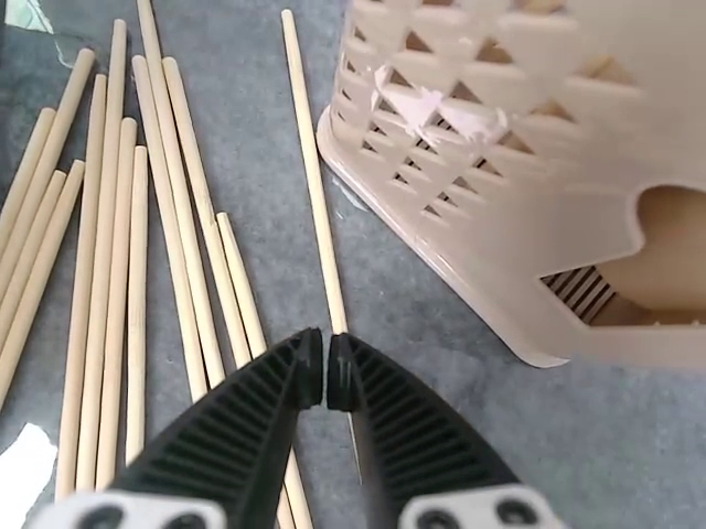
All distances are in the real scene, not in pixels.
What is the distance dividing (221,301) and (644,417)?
0.595 feet

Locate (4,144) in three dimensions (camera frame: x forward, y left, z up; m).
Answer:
(0.185, 0.134, 0.045)

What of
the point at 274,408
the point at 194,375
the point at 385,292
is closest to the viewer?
the point at 274,408

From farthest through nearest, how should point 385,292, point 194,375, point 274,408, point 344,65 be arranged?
point 385,292
point 194,375
point 344,65
point 274,408

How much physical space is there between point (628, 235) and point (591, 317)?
5.0 cm

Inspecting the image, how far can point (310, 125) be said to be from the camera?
0.20 meters

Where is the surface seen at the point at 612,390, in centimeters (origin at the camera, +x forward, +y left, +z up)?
(21.1, -10.5, -5.3)

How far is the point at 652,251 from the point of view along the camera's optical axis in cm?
11.1

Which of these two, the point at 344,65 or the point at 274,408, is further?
the point at 344,65

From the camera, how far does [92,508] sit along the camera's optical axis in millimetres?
70

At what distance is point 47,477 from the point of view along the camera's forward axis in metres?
0.17

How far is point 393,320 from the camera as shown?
7.87 inches

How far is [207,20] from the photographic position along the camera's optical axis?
8.11 inches

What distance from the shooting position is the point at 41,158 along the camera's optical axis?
0.600 ft

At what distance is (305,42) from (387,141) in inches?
3.33

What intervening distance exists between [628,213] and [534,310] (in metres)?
0.07

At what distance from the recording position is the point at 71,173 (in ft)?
0.60

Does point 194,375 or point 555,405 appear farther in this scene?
point 555,405

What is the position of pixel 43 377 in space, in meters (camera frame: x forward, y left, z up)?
(0.176, 0.113, -0.040)

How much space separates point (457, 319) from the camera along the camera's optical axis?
0.670 ft

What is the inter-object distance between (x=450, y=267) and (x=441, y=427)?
4.27 inches

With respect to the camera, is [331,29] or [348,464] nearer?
[348,464]

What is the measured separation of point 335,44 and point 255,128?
2.04 inches
